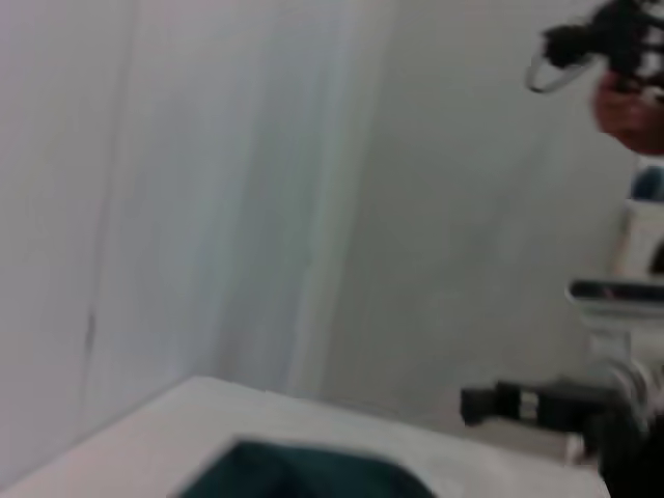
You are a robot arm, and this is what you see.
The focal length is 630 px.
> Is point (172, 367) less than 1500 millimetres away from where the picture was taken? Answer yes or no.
Yes.
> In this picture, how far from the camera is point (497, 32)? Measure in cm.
134.0 centimetres.
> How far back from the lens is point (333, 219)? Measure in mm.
1257 millimetres.
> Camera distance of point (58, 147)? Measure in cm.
50.3 centimetres.
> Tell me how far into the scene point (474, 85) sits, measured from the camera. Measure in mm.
1364 millimetres.
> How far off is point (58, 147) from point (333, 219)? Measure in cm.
78.8 centimetres.
